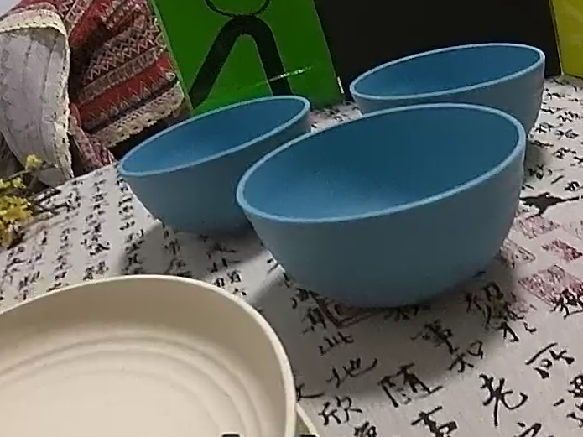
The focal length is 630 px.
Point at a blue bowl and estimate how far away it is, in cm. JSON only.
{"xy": [392, 214], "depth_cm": 24.7}
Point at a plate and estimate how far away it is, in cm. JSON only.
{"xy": [94, 387], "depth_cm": 21.4}
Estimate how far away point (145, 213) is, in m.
0.580
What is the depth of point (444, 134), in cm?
35.1
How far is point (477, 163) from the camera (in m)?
0.335
